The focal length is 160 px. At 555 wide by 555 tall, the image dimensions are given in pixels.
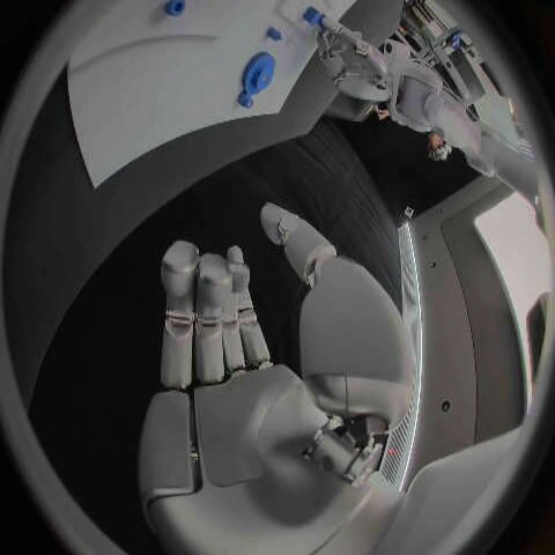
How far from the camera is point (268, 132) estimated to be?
0.380 metres

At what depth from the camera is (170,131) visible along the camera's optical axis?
0.139 metres

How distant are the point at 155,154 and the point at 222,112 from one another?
115mm

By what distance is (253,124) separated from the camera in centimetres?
29.4

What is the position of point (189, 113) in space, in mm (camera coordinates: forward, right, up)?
(142, -108, 168)

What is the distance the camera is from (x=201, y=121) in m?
0.170

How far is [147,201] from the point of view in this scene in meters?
0.195

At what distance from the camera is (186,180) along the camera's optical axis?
0.257 m

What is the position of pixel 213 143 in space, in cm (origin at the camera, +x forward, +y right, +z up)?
(24.3, -11.3, 20.2)

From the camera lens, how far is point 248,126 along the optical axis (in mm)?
286

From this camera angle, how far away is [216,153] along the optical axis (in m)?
0.276

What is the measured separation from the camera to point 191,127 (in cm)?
16.3

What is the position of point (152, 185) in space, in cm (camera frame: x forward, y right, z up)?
(18.3, -18.8, 11.3)
